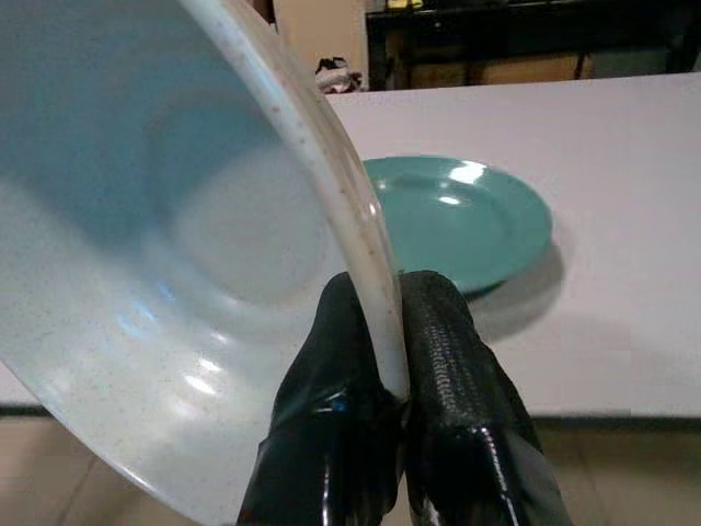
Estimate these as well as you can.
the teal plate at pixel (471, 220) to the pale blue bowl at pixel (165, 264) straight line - 0.268 m.
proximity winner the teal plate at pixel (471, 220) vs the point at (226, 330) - The point at (226, 330).
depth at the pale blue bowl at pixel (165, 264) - 0.157 m.
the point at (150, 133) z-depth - 0.127 m.
